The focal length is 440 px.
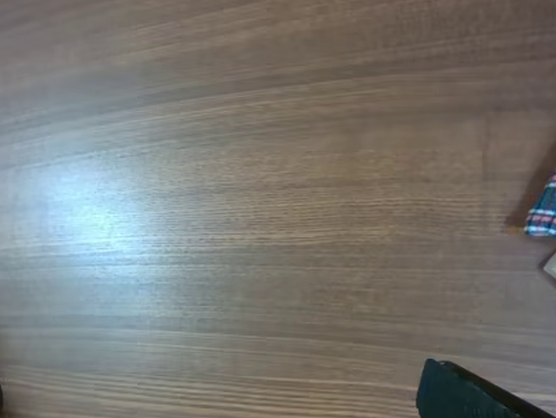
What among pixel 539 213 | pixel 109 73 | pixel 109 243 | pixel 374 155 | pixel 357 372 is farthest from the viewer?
pixel 109 73

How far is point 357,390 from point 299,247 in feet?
0.425

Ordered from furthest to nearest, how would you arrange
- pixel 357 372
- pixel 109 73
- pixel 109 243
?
pixel 109 73, pixel 109 243, pixel 357 372

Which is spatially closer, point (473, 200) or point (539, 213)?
point (539, 213)

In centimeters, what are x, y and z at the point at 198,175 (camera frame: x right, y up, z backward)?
(-8.0, 3.3, -43.0)

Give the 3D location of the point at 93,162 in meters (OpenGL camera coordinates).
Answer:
(-0.201, 0.051, -0.455)

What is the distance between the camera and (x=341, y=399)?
1.232 feet

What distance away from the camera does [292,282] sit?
1.304ft

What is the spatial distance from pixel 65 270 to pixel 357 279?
11.84 inches

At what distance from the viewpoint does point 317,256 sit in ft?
1.304

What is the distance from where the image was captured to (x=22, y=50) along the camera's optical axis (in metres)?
0.498

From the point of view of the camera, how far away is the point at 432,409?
9.5 cm

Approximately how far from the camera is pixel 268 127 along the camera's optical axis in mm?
424

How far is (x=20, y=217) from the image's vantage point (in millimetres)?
463

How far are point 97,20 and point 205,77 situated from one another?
0.525 feet

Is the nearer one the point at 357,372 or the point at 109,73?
the point at 357,372

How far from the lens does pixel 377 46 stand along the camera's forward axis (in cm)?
41.6

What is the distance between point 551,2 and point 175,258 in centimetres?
39.2

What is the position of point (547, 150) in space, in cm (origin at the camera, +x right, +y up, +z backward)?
(21.2, 4.6, -37.8)

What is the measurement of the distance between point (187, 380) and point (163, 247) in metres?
0.130

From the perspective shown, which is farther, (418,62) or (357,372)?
(418,62)

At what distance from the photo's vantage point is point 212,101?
0.439 metres

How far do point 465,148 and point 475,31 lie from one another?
0.104 m
